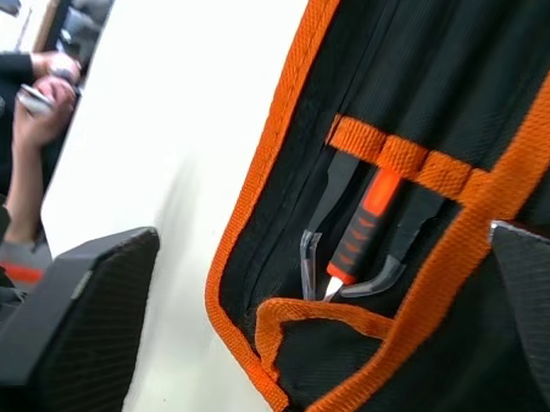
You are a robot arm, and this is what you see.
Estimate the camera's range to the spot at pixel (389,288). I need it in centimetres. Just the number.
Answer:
13.0
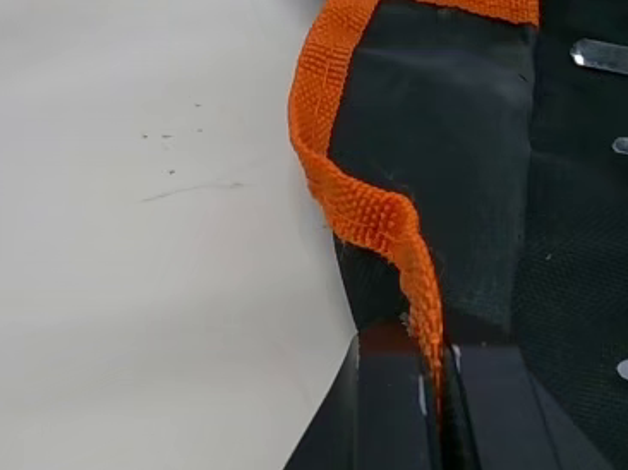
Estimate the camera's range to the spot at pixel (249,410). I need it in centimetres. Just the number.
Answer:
12.6
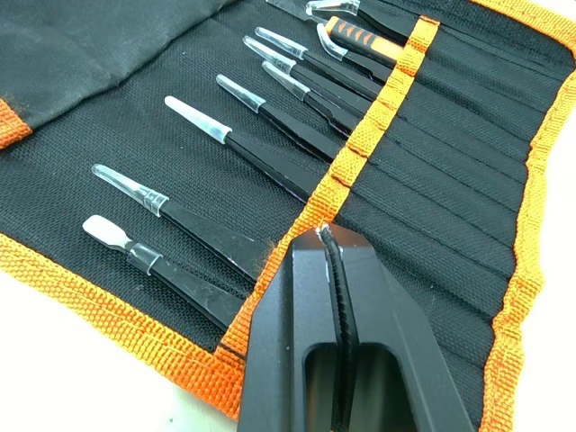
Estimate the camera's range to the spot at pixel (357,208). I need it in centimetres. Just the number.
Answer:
11.9
